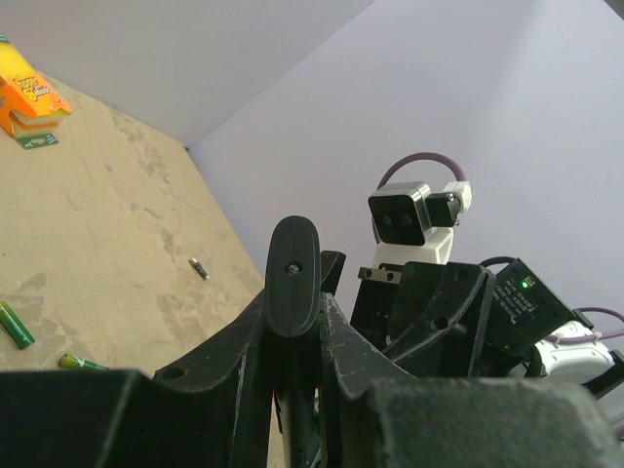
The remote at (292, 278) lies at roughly 10.1 centimeters from the camera.
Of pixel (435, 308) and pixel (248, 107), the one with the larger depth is pixel (248, 107).
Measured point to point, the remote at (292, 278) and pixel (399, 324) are 15.6 centimeters apart.
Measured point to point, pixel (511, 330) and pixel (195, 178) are 76.5 centimeters apart.
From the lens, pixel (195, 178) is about 87.7 centimeters away.
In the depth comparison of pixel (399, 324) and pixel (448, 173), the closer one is pixel (399, 324).
